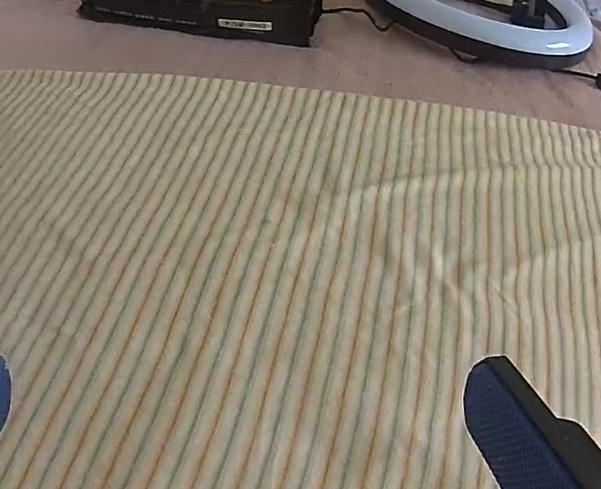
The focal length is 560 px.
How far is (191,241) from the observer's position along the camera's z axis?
1.050 feet

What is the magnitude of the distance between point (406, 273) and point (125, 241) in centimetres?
16.3

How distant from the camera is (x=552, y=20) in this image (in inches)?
21.37

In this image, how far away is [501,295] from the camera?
0.311 meters

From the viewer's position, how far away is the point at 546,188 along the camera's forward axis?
1.203 feet

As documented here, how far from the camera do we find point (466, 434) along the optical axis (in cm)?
26.0

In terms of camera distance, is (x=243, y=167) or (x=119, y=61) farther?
(x=119, y=61)

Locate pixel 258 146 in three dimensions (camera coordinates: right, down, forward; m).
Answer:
(-0.028, -0.066, 0.375)

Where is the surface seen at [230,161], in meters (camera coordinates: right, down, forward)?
(-0.046, -0.054, 0.366)

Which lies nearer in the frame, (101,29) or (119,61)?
(119,61)

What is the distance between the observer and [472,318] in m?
0.300

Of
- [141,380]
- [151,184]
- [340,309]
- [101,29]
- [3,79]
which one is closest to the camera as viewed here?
[141,380]

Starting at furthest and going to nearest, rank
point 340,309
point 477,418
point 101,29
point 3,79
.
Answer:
point 101,29 → point 3,79 → point 340,309 → point 477,418

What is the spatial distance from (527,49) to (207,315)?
0.362 meters

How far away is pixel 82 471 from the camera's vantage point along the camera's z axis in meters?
0.232

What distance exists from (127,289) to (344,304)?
0.385 ft

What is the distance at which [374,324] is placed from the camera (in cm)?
29.5

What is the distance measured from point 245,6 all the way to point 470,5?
0.849 feet

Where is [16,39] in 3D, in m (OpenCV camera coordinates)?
(-0.266, -0.191, 0.457)

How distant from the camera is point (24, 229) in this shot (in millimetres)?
315

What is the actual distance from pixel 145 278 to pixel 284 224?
8.7cm

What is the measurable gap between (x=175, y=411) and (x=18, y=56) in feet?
1.200
